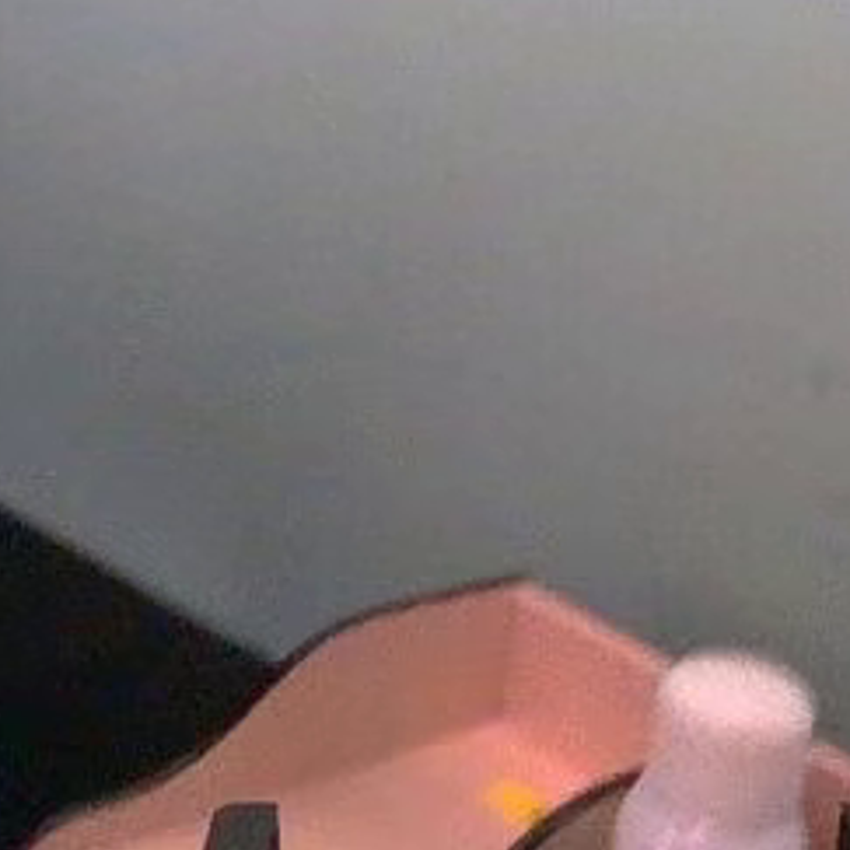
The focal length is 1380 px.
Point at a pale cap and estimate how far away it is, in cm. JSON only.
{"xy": [736, 732], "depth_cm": 29.2}
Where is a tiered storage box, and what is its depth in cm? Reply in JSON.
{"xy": [435, 757], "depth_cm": 47.2}
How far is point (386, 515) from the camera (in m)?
0.636
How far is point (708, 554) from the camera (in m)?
0.519
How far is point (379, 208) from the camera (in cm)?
60.9
